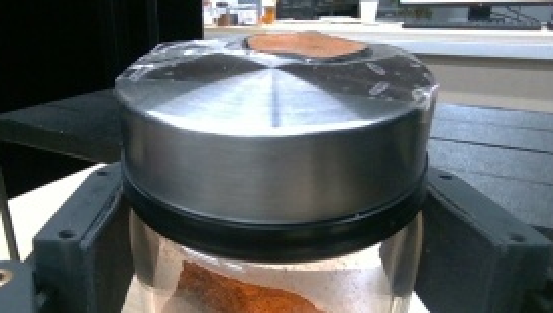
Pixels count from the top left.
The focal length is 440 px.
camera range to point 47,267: 3 in
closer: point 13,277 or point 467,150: Point 13,277
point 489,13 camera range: 65 in
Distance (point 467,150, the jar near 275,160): 7 in
